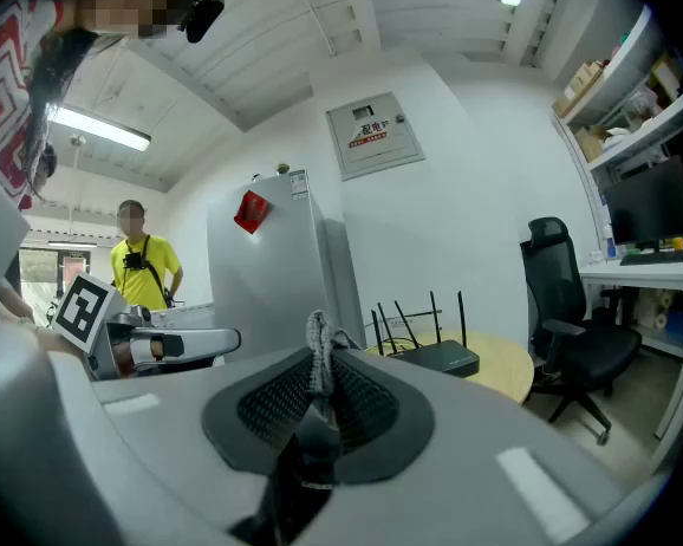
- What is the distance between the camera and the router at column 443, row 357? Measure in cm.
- 44 centimeters
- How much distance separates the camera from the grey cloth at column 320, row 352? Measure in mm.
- 104 millimeters
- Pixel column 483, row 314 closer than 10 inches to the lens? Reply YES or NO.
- NO
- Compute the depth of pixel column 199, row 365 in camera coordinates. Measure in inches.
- 6 inches
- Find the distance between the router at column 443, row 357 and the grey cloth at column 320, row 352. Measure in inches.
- 19 inches
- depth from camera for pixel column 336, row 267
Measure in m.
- 1.10 meters
